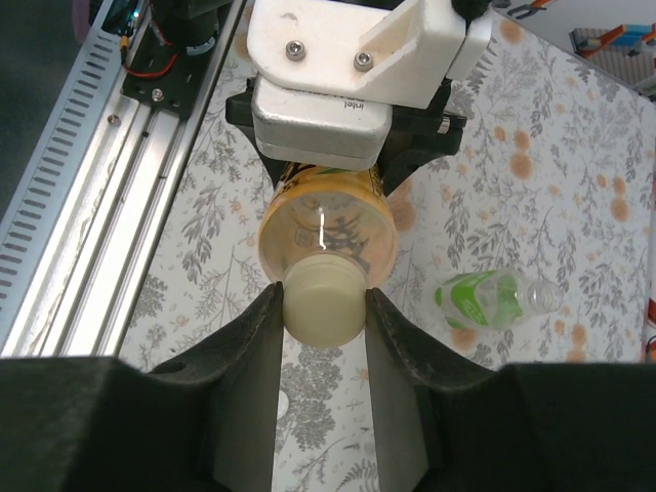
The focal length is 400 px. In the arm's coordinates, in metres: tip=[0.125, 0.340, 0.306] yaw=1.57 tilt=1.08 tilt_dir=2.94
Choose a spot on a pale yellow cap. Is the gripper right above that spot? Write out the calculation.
Pale yellow cap: pixel (325, 299)
Where the gripper would land: (325, 296)
Offset right in the picture: about -0.003 m
Offset up in the picture: about -0.002 m
Picture right, in the arm's axes = (cos(yaw), sin(yaw)) = (cos(1.57), sin(1.57)) = (0.001, 1.000)
Picture up, in the arm's axes = (-sin(yaw), cos(yaw)) = (-1.000, 0.001)
Move = offset right * picture right + offset up * picture up = -0.003 * (0.001, 1.000) + (-0.002) * (-1.000, 0.001) = (0.002, -0.003) m
Goal = tip + move = (0.125, 0.340) + (0.002, -0.003) = (0.127, 0.337) m
Length of the move = sqrt(0.002^2 + (-0.003)^2) = 0.004 m
Lined up (within 0.02 m)? 0.004 < 0.02, so yes
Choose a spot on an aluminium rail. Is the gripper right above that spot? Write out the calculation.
Aluminium rail: pixel (104, 185)
Where the gripper would land: (325, 296)
Offset right in the picture: about -0.131 m
Offset up in the picture: about 0.122 m
Picture right, in the arm's axes = (cos(yaw), sin(yaw)) = (cos(1.57), sin(1.57)) = (0.001, 1.000)
Picture up, in the arm's axes = (-sin(yaw), cos(yaw)) = (-1.000, 0.001)
Move = offset right * picture right + offset up * picture up = -0.131 * (0.001, 1.000) + 0.122 * (-1.000, 0.001) = (-0.122, -0.131) m
Goal = tip + move = (0.125, 0.340) + (-0.122, -0.131) = (0.003, 0.209) m
Length of the move = sqrt((-0.122)^2 + (-0.131)^2) = 0.179 m
Lined up (within 0.02 m)? 0.179 >= 0.02, so no
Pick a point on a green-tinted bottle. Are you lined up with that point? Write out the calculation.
Green-tinted bottle: pixel (492, 299)
Where the gripper would land: (325, 296)
Offset right in the picture: about 0.239 m
Offset up in the picture: about 0.009 m
Picture right, in the arm's axes = (cos(yaw), sin(yaw)) = (cos(1.57), sin(1.57)) = (0.001, 1.000)
Picture up, in the arm's axes = (-sin(yaw), cos(yaw)) = (-1.000, 0.001)
Move = offset right * picture right + offset up * picture up = 0.239 * (0.001, 1.000) + 0.009 * (-1.000, 0.001) = (-0.009, 0.239) m
Goal = tip + move = (0.125, 0.340) + (-0.009, 0.239) = (0.116, 0.579) m
Length of the move = sqrt((-0.009)^2 + 0.239^2) = 0.239 m
Lined up (within 0.02 m)? 0.239 >= 0.02, so no
